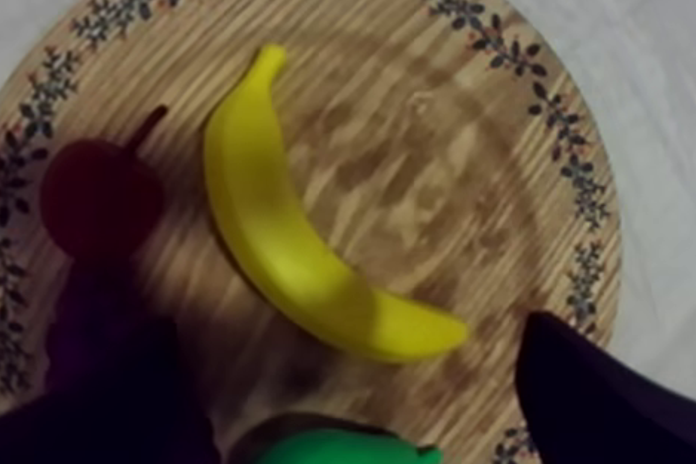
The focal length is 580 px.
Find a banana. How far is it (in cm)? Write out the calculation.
Location: (288, 255)
Edge pixels: (222, 101), (398, 364)
Size in pixels = √((398 − 222)² + (364 − 101)²) = 316 px
Actual size ≈ 13.2 cm
Distance from the camera = focal length × actual size / size in pixels = 580 × 13.2 / 316 = 24.2 cm
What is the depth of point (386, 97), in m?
0.26
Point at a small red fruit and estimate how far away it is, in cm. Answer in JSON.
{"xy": [97, 196], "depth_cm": 20.0}
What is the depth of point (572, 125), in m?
0.27
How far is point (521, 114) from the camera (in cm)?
26.7
